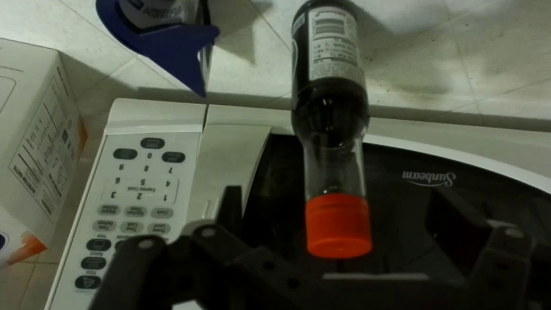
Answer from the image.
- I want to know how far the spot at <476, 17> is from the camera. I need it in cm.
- 26.1 cm, roughly.
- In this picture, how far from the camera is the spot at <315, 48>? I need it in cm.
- 21.8 cm from the camera.
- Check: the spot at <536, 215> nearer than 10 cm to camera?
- no
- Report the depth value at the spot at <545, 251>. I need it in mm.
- Somewhere near 115 mm.
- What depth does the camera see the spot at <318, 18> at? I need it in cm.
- I'd estimate 23.3 cm.
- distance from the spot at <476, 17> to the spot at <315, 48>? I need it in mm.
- About 136 mm.
